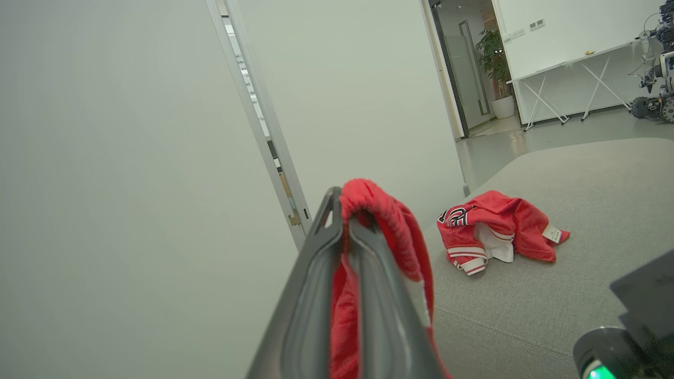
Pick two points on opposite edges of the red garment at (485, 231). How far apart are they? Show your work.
Real size ≈ 18.5 cm
Edge pixels: (442, 238), (548, 221)
Size in pixels = sqrt((548 - 442)^2 + (238 - 221)^2) = 107 px
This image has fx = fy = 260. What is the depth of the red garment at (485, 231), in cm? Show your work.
Depth = focal length * real size / size in pixels = 260 * 18.5 / 107 = 45.0 cm
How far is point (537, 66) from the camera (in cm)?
304.1
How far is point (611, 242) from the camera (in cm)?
42.3
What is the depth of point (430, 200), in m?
1.197
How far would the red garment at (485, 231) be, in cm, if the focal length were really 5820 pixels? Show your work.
Depth = focal length * real size / size in pixels = 5820 * 18.5 / 107 = 1006.3 cm
